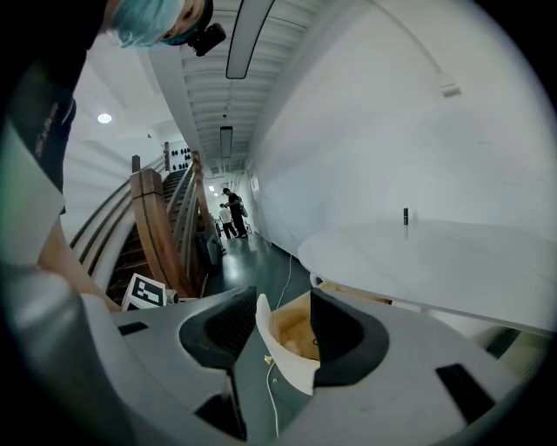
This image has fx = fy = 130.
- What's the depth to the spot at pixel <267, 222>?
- 290.5 centimeters
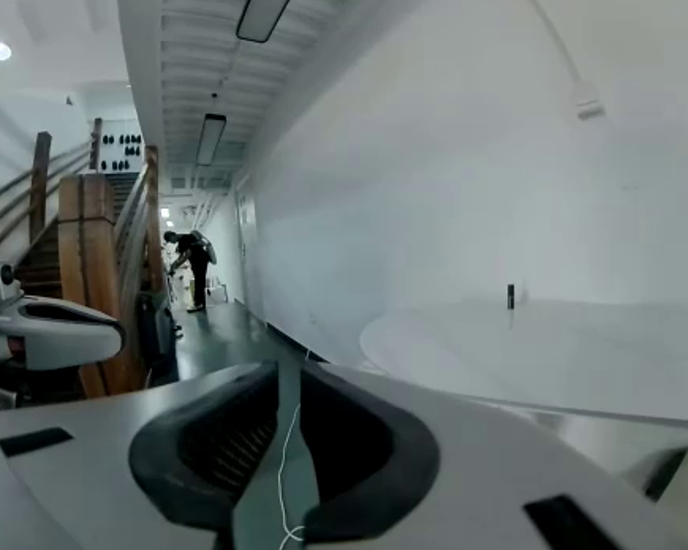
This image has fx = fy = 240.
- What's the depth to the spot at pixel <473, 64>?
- 69.2 centimeters
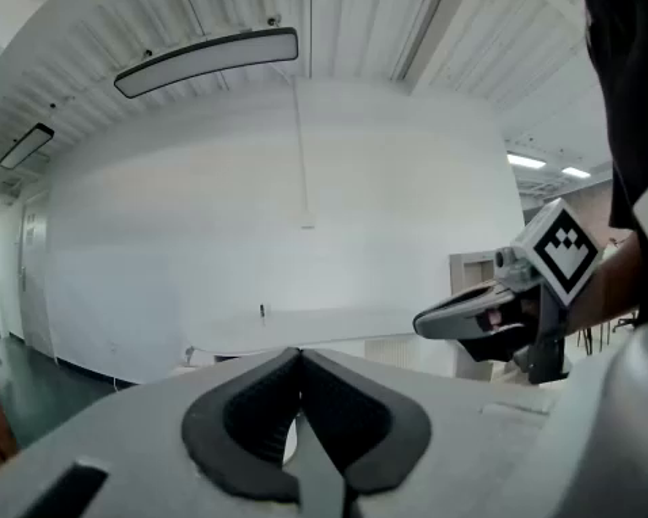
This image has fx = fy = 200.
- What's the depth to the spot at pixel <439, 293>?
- 142.4 centimeters
